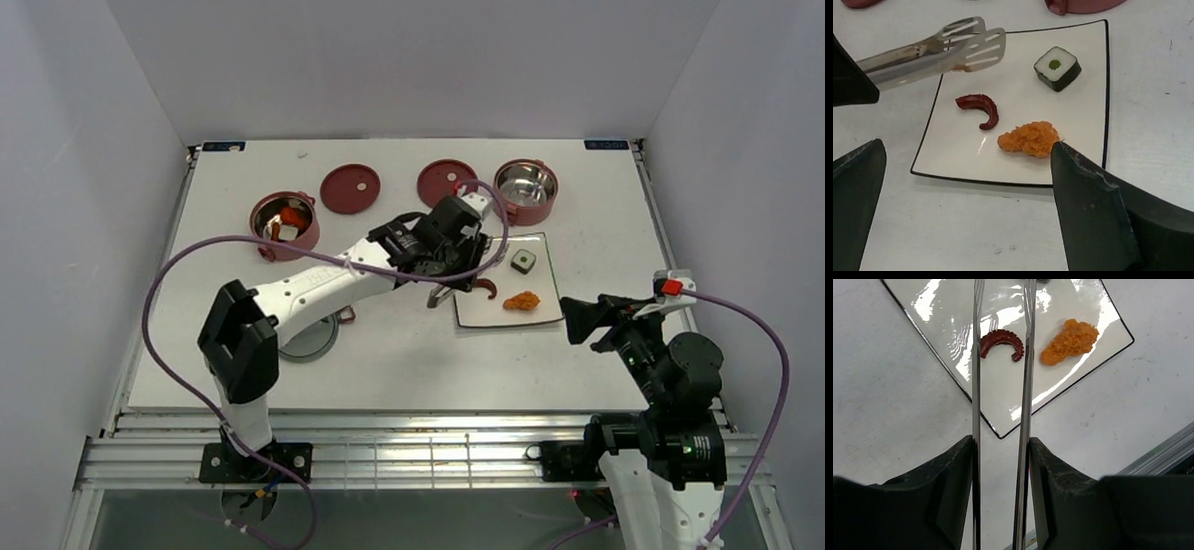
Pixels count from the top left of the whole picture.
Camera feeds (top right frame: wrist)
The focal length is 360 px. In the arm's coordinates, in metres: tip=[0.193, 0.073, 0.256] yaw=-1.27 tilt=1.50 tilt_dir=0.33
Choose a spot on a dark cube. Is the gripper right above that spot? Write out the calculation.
Dark cube: at (1058, 67)
Spot straight below the gripper: (1055, 266)
Error right in the image ≈ 0.030 m
Error up in the image ≈ 0.209 m
Image right, in the arm's axes = (cos(yaw), sin(yaw)) = (cos(-1.27), sin(-1.27)) = (0.296, -0.955)
Image up, in the arm's axes = (-sin(yaw), cos(yaw)) = (0.955, 0.296)
Move = error right × image right + error up × image up = 0.030 × (0.296, -0.955) + 0.209 × (0.955, 0.296) = (0.208, 0.033) m
Target = tip + move = (0.193, 0.073) + (0.208, 0.033) = (0.401, 0.106) m
Distance to move = √(0.208² + 0.033²) = 0.211 m
Lined up (within 0.02 m)? 0.211 ≥ 0.02, so no
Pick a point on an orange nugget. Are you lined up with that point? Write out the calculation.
Orange nugget: at (1028, 138)
Spot straight below the gripper: (1055, 266)
Error right in the image ≈ -0.008 m
Error up in the image ≈ 0.115 m
Image right, in the arm's axes = (cos(yaw), sin(yaw)) = (cos(-1.27), sin(-1.27)) = (0.296, -0.955)
Image up, in the arm's axes = (-sin(yaw), cos(yaw)) = (0.955, 0.296)
Move = error right × image right + error up × image up = -0.008 × (0.296, -0.955) + 0.115 × (0.955, 0.296) = (0.107, 0.042) m
Target = tip + move = (0.193, 0.073) + (0.107, 0.042) = (0.300, 0.115) m
Distance to move = √(0.107² + 0.042²) = 0.115 m
Lined up (within 0.02 m)? 0.115 ≥ 0.02, so no
